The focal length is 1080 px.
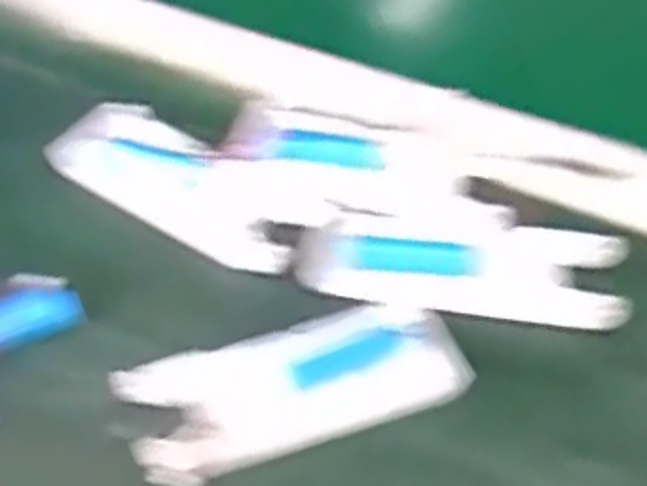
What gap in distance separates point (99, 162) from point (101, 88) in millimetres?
47

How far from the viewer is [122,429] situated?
1.232ft

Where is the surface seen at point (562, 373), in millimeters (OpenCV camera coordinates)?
(84, 45, 391)

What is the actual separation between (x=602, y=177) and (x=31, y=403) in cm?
24.3

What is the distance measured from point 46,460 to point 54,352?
1.64 inches

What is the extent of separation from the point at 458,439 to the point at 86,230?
170 millimetres

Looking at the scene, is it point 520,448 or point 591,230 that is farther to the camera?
point 591,230

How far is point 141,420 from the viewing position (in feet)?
1.24

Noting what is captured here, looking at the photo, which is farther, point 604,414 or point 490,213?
point 490,213

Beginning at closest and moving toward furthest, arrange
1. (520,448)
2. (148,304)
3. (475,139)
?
(520,448)
(148,304)
(475,139)

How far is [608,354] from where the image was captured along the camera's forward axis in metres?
0.40

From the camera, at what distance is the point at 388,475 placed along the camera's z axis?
0.36 m

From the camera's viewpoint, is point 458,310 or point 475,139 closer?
point 458,310

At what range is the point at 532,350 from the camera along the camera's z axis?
1.309 feet

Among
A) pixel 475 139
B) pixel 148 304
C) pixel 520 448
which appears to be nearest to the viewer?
pixel 520 448

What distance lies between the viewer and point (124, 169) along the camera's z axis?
44.8 centimetres

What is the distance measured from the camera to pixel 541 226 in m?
0.43

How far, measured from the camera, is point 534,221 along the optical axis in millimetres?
431

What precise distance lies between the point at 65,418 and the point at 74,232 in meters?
0.09

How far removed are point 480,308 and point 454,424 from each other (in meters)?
0.05

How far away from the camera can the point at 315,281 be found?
1.366 feet

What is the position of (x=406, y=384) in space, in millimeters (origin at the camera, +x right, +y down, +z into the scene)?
(29, 49, 384)

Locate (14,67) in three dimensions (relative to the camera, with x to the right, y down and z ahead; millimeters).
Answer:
(-143, -81, 491)
